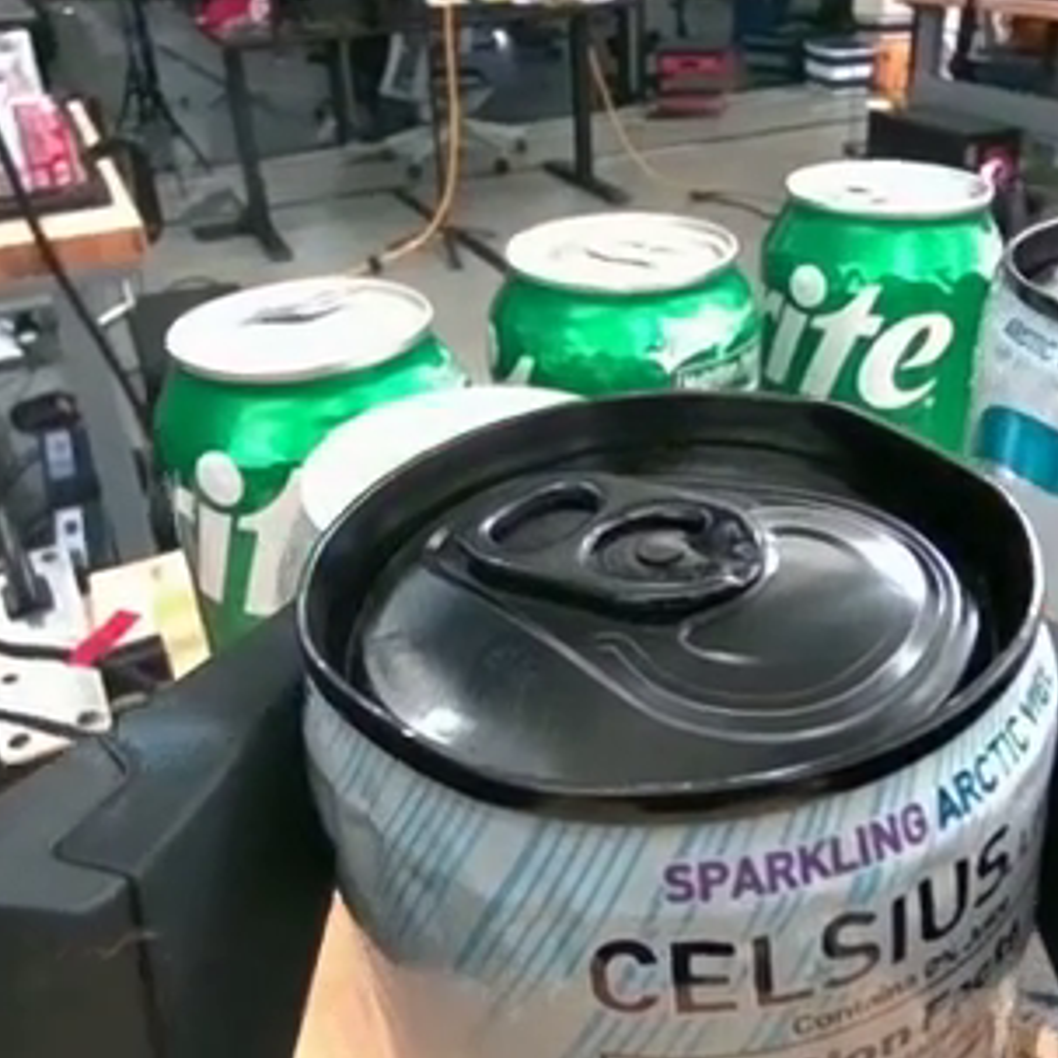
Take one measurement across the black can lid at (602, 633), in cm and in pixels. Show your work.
Actual size: about 4.5 cm
Opposite edges: (357, 633), (975, 633)
Size in the image = 975 - 357 = 618 px
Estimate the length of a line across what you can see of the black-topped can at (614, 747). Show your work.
Actual size: about 5.1 cm
Opposite edges: (309, 747), (1052, 747)
Size in the image = 1052 - 309 = 743 px
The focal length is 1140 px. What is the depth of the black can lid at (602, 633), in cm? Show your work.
Distance = focal length * actual size / size in the image = 1140 * 4.5 / 618 = 8.3 cm
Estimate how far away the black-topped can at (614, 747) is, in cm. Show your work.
Distance = focal length * actual size / size in the image = 1140 * 5.1 / 743 = 7.8 cm
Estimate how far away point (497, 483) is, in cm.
9.8
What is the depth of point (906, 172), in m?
0.314
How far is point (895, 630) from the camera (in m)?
0.078
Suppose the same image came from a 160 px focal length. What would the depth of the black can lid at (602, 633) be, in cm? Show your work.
Distance = focal length * actual size / size in the image = 160 * 4.5 / 618 = 1.2 cm
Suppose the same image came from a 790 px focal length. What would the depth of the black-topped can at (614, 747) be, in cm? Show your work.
Distance = focal length * actual size / size in the image = 790 * 5.1 / 743 = 5.4 cm
